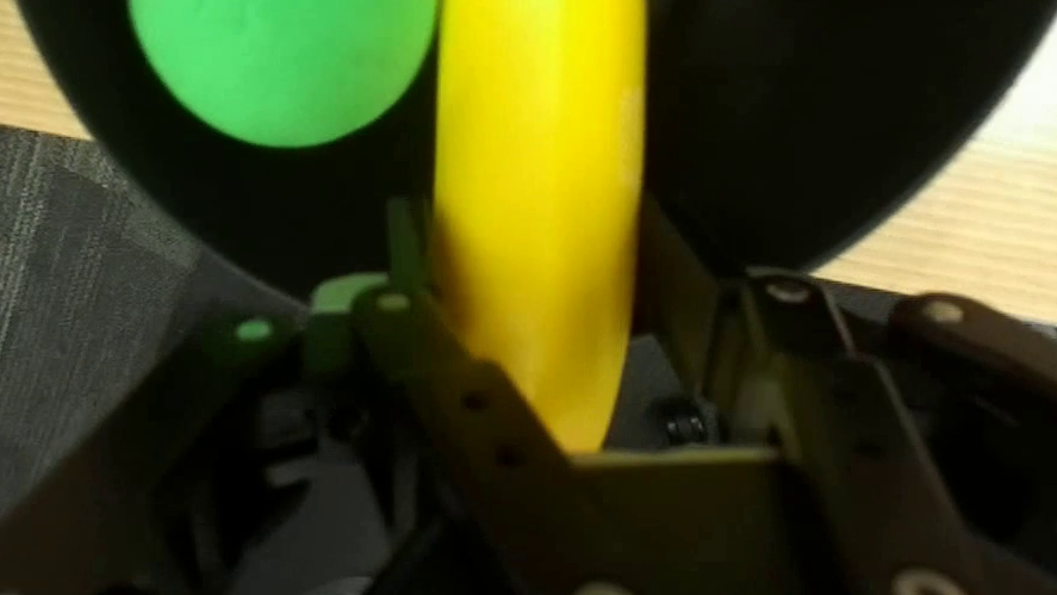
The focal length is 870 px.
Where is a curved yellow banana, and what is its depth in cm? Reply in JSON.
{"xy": [541, 29], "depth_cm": 14.3}
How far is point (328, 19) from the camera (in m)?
0.142
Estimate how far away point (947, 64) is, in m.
0.146
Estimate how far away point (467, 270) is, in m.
0.157
